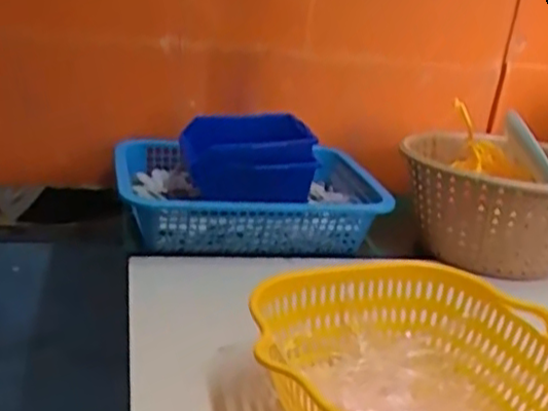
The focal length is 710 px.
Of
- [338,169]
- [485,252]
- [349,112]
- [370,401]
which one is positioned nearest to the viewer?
[370,401]

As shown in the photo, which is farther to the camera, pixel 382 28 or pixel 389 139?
pixel 389 139

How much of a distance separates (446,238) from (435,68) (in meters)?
0.326

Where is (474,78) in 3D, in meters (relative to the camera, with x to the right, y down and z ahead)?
(0.290, -0.184, 1.018)

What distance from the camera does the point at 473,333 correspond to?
0.536 m

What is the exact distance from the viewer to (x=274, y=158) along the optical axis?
0.749m

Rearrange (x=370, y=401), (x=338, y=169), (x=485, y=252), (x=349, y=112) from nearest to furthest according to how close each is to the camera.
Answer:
(x=370, y=401) → (x=485, y=252) → (x=338, y=169) → (x=349, y=112)

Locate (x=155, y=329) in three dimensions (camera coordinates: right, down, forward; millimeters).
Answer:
(-100, 105, 602)

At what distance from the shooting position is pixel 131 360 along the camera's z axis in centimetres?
55.8

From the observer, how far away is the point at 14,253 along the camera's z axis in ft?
5.466

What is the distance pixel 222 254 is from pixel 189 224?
0.057 metres

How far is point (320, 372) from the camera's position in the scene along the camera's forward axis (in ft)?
1.702

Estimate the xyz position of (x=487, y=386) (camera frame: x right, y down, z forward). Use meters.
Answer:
(0.156, 0.132, 0.512)

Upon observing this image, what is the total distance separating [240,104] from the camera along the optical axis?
0.895 meters

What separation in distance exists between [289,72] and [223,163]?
8.57 inches

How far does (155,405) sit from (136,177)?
1.252 feet

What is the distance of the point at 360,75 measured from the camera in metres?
0.966

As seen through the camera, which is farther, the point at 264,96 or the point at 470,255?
the point at 264,96

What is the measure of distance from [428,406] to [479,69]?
648 millimetres

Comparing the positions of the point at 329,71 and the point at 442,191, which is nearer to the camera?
the point at 442,191

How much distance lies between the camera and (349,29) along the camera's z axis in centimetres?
91.3

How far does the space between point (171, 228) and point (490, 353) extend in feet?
1.095

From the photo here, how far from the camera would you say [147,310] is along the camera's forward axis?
62.2cm
